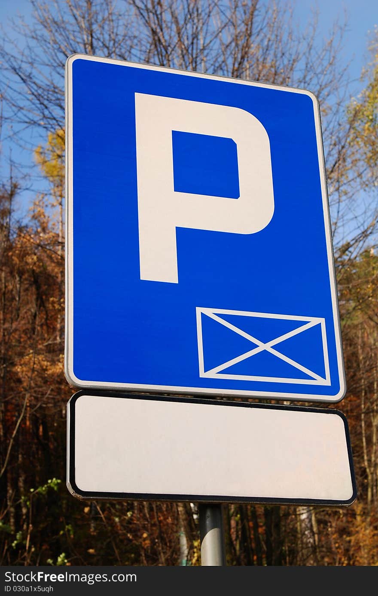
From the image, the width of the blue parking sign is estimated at 0.63 metres.
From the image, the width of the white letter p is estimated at 0.33 metres.
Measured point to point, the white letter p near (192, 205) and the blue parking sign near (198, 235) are 0.07 metres apart.
